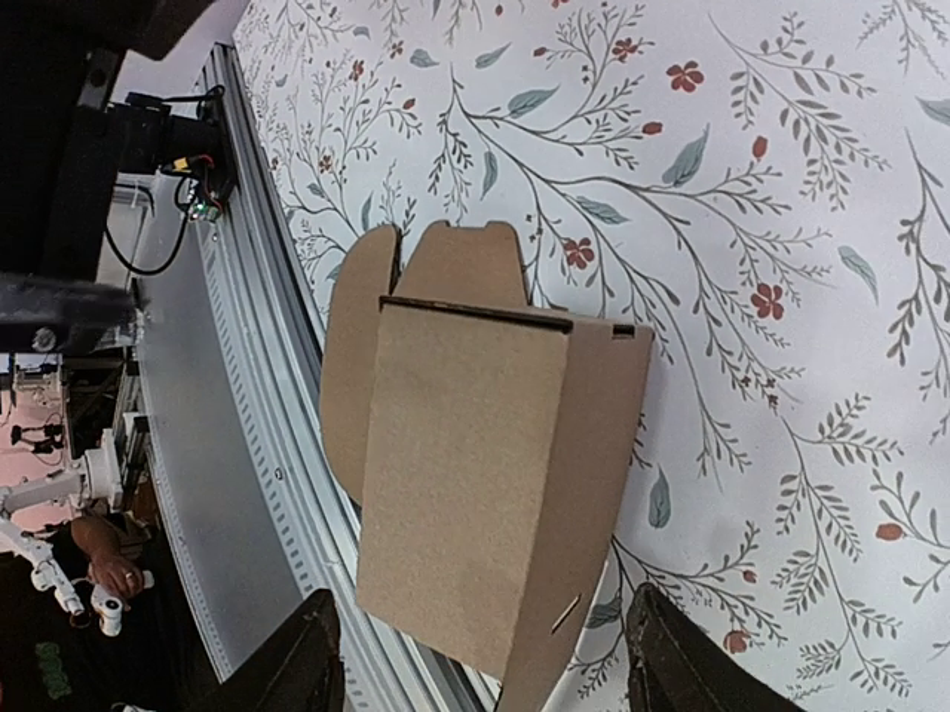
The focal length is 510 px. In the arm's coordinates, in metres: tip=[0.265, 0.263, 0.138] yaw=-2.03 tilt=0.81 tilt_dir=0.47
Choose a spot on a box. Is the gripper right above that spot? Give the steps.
Box: at (480, 411)
Going straight down, the gripper lands at: (684, 481)
Gap right in the picture ≈ -0.023 m
Gap up in the picture ≈ 0.039 m
Picture right, in the arm's axes = (cos(yaw), sin(yaw)) = (cos(-2.03), sin(-2.03)) = (-0.443, -0.896)
Picture up, in the arm's axes = (-sin(yaw), cos(yaw)) = (0.896, -0.443)
Move = gap right · picture right + gap up · picture up = -0.023 · (-0.443, -0.896) + 0.039 · (0.896, -0.443) = (0.045, 0.003) m
Target = tip + move = (0.265, 0.263) + (0.045, 0.003) = (0.310, 0.266) m
Length of the move = √(0.045² + 0.003²) = 0.045 m
Lined up (within 0.02 m)? 0.045 ≥ 0.02, so no
